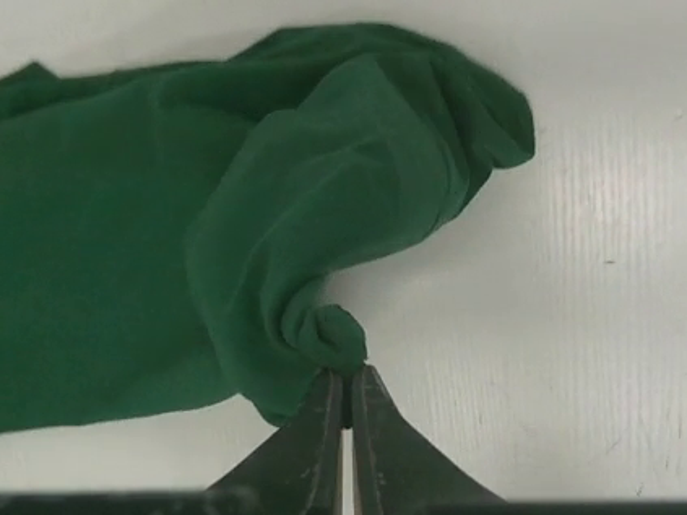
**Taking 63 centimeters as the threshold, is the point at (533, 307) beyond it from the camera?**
No.

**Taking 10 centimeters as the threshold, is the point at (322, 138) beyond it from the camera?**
Yes.

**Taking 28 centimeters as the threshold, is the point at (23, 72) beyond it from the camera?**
Yes.

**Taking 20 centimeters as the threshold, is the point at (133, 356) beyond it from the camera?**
Yes.

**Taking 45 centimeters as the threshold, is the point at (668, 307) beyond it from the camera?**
No.

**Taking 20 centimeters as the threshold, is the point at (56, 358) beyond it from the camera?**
Yes.

